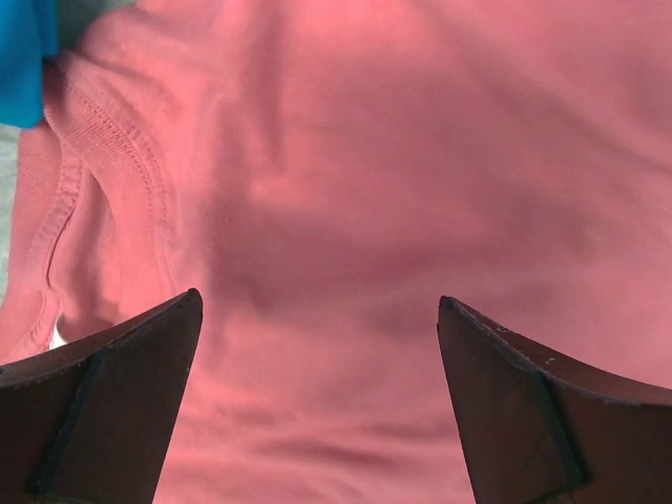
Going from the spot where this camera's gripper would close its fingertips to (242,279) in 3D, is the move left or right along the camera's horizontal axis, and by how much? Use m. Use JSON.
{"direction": "left", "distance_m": 0.033}

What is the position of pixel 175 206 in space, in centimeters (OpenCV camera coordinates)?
(-6.2, -1.9, 16.0)

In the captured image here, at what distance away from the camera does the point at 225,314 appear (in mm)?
178

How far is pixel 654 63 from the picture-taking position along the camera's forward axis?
0.456 ft

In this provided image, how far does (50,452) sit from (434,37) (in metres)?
0.152

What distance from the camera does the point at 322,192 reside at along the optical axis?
0.517ft

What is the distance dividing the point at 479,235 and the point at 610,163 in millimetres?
54

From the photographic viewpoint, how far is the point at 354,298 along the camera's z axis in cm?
17.4

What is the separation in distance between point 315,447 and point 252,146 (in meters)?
0.147

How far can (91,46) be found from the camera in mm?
140

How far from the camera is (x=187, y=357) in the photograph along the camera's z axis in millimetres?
136

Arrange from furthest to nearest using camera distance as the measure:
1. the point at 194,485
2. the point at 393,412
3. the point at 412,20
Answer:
the point at 194,485
the point at 393,412
the point at 412,20

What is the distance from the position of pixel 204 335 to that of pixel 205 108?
95 millimetres

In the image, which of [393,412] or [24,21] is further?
[393,412]

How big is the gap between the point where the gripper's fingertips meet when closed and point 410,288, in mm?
43

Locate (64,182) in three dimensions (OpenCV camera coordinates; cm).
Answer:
(-10.5, -2.8, 15.8)

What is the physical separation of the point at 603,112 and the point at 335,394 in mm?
157

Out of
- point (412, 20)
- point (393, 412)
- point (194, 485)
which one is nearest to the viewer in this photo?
point (412, 20)

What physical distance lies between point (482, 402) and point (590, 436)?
45 mm

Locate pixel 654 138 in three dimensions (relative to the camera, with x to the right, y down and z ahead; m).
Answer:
(0.117, -0.042, 0.148)

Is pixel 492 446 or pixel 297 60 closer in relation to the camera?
pixel 492 446

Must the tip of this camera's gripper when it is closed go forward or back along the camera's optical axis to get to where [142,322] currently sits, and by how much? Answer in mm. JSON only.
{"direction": "back", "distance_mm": 39}

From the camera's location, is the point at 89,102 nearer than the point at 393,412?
Yes

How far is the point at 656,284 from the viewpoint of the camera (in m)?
0.169

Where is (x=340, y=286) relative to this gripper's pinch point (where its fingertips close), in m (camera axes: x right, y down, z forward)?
(0.009, -0.005, 0.022)

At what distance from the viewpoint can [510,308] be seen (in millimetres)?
174

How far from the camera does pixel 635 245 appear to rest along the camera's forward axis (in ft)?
0.534
